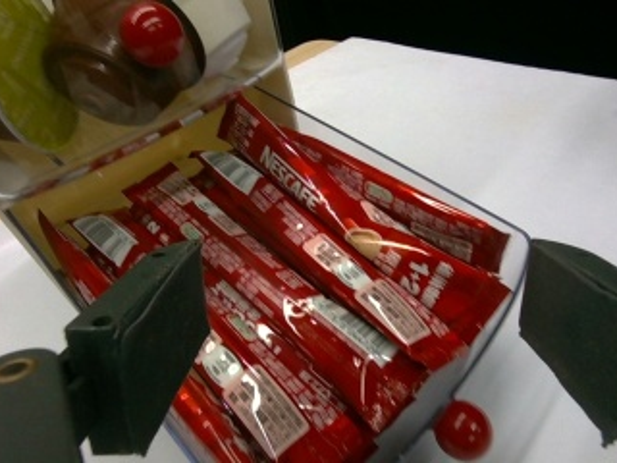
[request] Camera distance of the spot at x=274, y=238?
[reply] About 171 mm
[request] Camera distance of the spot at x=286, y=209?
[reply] About 171 mm
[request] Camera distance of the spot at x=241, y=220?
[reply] About 184 mm
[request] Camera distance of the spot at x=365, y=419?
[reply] About 123 mm
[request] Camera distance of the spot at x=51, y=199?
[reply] About 172 mm
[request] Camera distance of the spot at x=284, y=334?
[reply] About 145 mm
